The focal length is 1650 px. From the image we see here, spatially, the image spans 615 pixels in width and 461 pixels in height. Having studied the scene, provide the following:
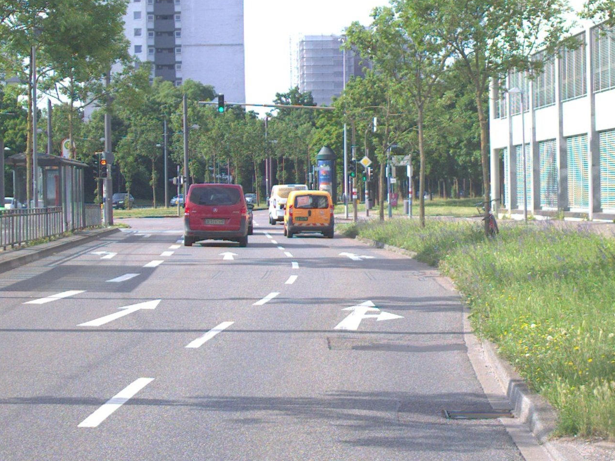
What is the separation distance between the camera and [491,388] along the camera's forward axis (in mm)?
13636

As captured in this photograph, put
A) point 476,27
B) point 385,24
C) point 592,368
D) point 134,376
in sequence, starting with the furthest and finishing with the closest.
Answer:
point 385,24 > point 476,27 > point 134,376 > point 592,368

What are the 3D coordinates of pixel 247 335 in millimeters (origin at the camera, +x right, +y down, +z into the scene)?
(-655, 1128, 17893)

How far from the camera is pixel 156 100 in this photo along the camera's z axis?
63.8m

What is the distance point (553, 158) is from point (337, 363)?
173 feet

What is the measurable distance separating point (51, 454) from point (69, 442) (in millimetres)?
385

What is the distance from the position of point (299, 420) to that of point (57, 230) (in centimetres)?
3558

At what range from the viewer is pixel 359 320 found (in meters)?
19.9

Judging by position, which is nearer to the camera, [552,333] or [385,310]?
[552,333]

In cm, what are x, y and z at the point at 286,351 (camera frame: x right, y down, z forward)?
(-21, 119, 1629)

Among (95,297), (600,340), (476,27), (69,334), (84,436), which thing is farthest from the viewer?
(476,27)

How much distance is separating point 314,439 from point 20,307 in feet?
38.2

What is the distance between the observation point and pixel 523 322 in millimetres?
16568

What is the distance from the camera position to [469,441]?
10735mm

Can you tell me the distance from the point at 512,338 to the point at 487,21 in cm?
2208

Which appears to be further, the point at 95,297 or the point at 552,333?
the point at 95,297

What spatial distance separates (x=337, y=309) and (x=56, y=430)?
420 inches

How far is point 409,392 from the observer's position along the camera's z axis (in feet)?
43.3

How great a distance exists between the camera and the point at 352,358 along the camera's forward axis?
15866mm

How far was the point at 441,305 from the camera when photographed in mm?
22674

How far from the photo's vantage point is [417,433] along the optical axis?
36.0 ft

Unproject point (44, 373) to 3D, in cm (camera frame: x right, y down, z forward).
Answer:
(-224, 121, 1403)

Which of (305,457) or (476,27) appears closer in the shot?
(305,457)
